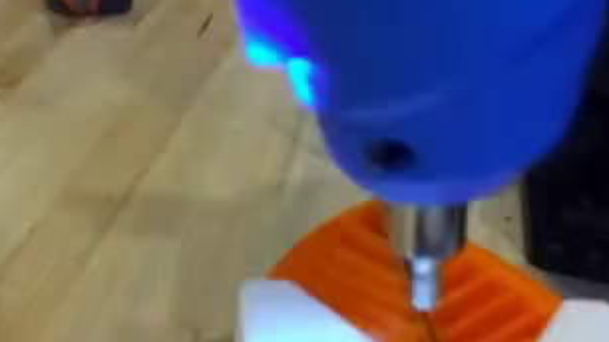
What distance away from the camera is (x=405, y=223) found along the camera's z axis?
11.3 cm

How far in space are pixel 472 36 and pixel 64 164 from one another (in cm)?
42.1

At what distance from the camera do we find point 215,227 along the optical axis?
0.438 meters

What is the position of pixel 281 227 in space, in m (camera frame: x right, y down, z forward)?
(-0.015, 0.035, 0.447)

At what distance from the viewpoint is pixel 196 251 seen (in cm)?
41.8

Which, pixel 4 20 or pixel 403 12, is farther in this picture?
pixel 4 20

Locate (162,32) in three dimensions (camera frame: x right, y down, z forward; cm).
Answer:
(-13.1, -12.7, 65.8)

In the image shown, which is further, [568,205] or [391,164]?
[568,205]

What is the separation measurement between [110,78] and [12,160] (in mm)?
134

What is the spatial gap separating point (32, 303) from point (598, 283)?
324 mm

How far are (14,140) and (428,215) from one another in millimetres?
437

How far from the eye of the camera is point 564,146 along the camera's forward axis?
485 millimetres

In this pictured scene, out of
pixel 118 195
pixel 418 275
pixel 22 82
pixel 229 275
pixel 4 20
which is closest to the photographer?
pixel 418 275

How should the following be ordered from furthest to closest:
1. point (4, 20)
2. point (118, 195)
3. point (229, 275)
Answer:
point (4, 20)
point (118, 195)
point (229, 275)

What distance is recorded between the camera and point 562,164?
49.2 centimetres

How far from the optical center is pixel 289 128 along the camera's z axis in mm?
547

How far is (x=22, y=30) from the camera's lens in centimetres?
62.4

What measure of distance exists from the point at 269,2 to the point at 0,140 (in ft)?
1.450

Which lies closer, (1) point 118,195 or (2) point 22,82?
(1) point 118,195

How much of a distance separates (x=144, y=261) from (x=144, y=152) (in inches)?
4.41

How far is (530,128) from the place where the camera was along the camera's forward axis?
0.327 feet

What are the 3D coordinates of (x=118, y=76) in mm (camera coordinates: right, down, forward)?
(-151, -77, 578)

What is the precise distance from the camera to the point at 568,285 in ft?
1.450
